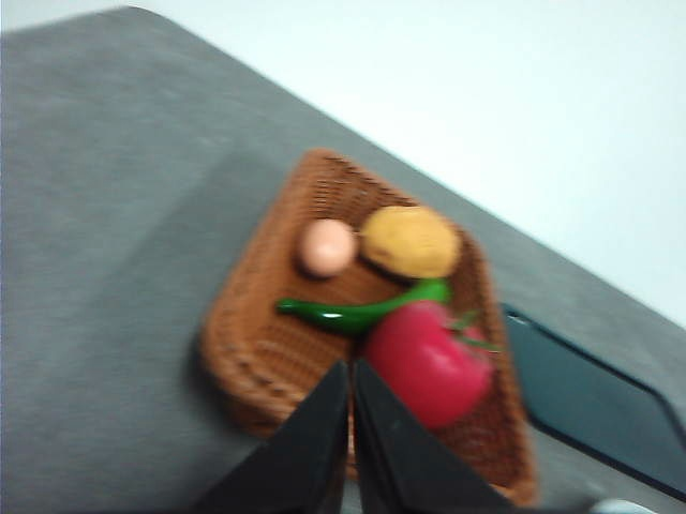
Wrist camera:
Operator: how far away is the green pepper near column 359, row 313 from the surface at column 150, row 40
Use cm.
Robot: 45.7 centimeters
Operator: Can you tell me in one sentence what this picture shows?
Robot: A brown basket holding several colourful food-like items sits on a grey surface, with a dark flat tray-like object beside it and the dark tips of a gripper at the bottom edge.
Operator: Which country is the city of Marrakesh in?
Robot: Marrakesh is in Morocco.
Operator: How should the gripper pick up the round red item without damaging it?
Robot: Open the jaws wide, close them gently around its sides, and lift it straight up.
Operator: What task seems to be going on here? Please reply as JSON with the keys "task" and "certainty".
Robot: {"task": "picking items out of a basket or placing them into it", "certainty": "moderate"}
